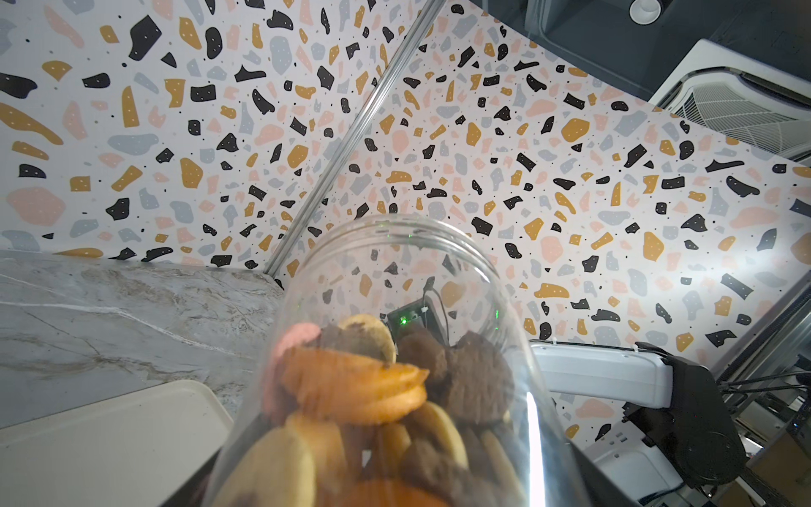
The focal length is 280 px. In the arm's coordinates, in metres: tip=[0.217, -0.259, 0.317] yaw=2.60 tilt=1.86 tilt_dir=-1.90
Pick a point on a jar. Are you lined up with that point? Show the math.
Jar: pixel (398, 407)
Where the gripper would land if lowered vertically: (401, 425)
Gap right in the picture: about -0.016 m
Gap up in the picture: about -0.033 m, ignoring height (the point only appears above the landing spot because of the viewpoint)
Picture right, in the arm's axes = (cos(yaw), sin(yaw)) = (cos(2.60), sin(2.60)) = (-0.857, 0.516)
Picture up, in the arm's axes = (-sin(yaw), cos(yaw)) = (-0.516, -0.857)
Move = gap right * picture right + gap up * picture up = -0.016 * (-0.857, 0.516) + (-0.033) * (-0.516, -0.857) = (0.031, 0.020) m
New position = tip + move = (0.217, -0.259) + (0.031, 0.020) = (0.248, -0.239) m
Distance to move = sqrt(0.031^2 + 0.020^2) = 0.037 m
Lined up (within 0.02 m)? 0.037 >= 0.02, so no
